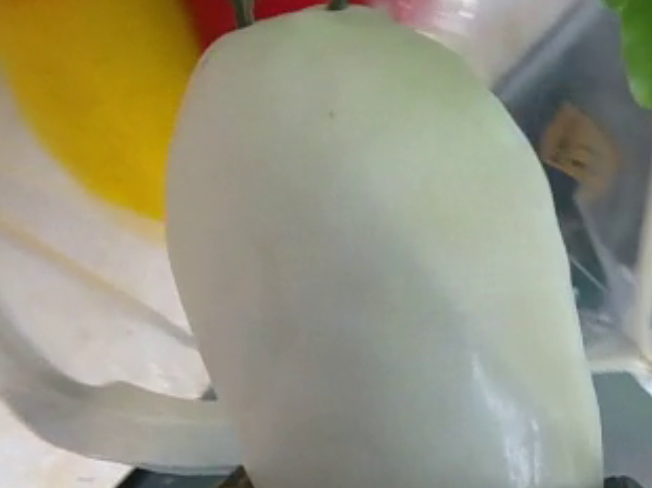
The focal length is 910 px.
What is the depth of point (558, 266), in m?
0.128
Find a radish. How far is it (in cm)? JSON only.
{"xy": [362, 219], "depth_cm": 11.1}
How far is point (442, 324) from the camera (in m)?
0.114
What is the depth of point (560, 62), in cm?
41.4
